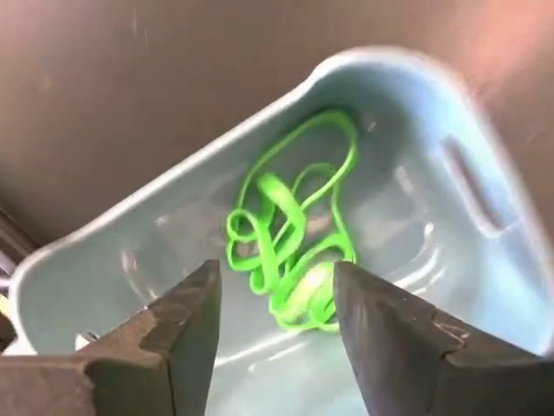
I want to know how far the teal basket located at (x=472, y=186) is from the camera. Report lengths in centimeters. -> about 15.0 cm
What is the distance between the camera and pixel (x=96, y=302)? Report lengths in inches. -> about 6.2 in
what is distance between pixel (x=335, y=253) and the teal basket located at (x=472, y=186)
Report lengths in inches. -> about 2.3 in
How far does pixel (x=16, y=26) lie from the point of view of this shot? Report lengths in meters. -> about 0.151 m
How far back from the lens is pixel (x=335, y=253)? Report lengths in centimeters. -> about 16.2 cm
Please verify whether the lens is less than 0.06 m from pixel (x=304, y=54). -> no
